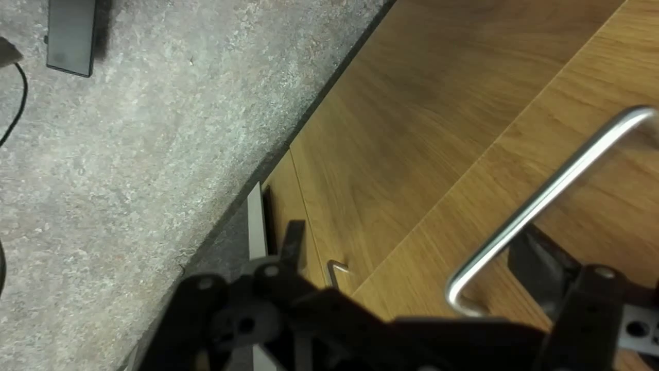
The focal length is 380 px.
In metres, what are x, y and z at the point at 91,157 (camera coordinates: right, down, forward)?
(-0.552, -0.067, 0.872)

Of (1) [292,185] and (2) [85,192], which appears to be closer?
(1) [292,185]

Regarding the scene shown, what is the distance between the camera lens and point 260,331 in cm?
11.7

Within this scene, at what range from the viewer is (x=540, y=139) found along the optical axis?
0.996 ft

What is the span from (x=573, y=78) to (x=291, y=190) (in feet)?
1.62

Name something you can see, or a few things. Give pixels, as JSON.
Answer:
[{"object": "slim metal bar handle", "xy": [545, 197]}]

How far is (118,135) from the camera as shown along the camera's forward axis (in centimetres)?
86.1

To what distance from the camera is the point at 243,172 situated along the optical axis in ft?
3.19

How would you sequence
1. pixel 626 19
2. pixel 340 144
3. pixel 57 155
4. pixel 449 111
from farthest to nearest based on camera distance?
pixel 57 155, pixel 340 144, pixel 449 111, pixel 626 19

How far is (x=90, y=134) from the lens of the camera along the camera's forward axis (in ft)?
2.78

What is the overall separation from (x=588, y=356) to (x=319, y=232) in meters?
0.47

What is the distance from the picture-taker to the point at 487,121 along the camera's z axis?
361 millimetres

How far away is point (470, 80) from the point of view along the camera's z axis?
1.343 feet

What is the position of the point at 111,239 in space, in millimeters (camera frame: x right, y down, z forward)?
(-571, 140, 987)

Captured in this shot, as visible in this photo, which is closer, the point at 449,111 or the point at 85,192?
the point at 449,111

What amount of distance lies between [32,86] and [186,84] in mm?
298

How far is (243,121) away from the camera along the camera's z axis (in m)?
0.91

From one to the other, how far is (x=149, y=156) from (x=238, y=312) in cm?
89.4
